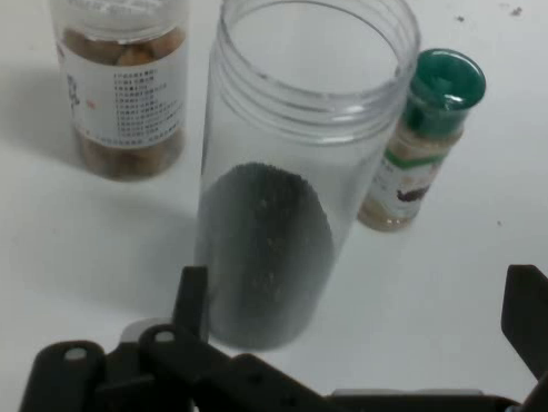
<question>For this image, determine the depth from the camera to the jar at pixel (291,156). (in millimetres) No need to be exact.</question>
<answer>approximately 216 millimeters</answer>
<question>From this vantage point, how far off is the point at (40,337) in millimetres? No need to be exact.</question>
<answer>approximately 320 millimeters</answer>
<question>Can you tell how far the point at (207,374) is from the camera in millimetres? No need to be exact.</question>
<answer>approximately 119 millimeters</answer>
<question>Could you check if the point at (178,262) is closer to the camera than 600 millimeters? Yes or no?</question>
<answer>yes</answer>
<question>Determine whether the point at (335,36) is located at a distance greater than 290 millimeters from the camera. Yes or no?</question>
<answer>no</answer>
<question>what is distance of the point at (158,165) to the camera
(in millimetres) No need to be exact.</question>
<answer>approximately 375 millimeters</answer>
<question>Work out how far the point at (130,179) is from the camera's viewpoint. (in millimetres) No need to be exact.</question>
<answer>approximately 376 millimeters</answer>
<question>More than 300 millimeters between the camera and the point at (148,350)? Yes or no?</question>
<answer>no</answer>
